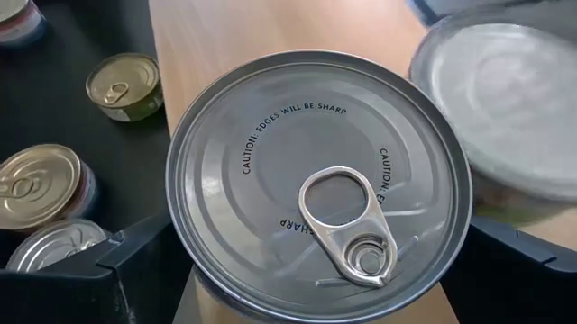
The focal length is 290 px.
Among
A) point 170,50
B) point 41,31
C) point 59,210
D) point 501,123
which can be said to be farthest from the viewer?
point 41,31

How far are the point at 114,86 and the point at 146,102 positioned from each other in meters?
0.04

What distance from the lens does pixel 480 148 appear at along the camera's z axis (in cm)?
9.7

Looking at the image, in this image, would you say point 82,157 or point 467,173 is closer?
point 467,173

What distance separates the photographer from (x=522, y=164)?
0.310ft

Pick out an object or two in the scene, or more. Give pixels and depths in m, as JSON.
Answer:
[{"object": "silver-lidded can", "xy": [315, 180], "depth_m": 0.087}]

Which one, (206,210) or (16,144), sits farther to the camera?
(16,144)

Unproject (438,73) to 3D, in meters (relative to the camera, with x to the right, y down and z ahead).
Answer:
(0.059, -0.034, 0.113)

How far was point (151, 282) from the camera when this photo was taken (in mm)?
72

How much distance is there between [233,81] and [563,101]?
0.12 metres

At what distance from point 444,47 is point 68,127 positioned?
0.41 m

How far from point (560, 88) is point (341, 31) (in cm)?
14.5

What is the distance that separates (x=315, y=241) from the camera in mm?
81

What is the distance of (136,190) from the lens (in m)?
0.32

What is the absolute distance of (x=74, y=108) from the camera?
37.4 centimetres

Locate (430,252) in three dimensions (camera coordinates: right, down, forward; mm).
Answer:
(38, 24, 78)

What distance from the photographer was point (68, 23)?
45.3cm

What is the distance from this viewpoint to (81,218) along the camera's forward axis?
286 mm
